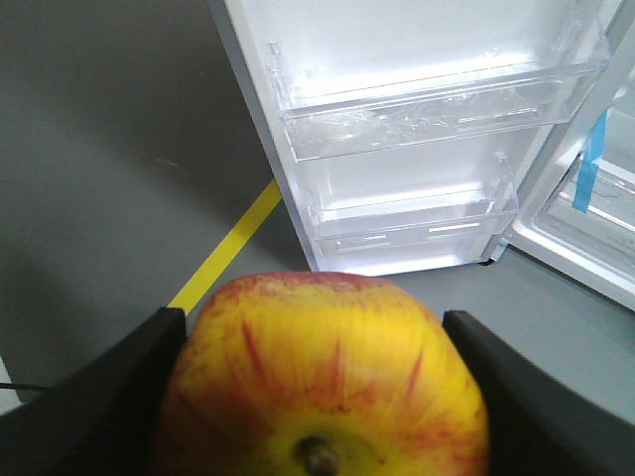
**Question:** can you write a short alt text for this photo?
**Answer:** a gripper holds a round red and yellow object above a grey floor, with an open white unit with clear shelves and drawers behind it.

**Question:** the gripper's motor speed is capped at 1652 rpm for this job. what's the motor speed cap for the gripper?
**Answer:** 1652 rpm

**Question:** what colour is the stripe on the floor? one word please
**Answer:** yellow

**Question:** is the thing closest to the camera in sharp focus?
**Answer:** no, the round thing up close is a bit blurry while the background looks clearer.

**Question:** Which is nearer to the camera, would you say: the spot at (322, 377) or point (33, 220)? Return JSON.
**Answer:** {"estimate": "spot at (322, 377)"}

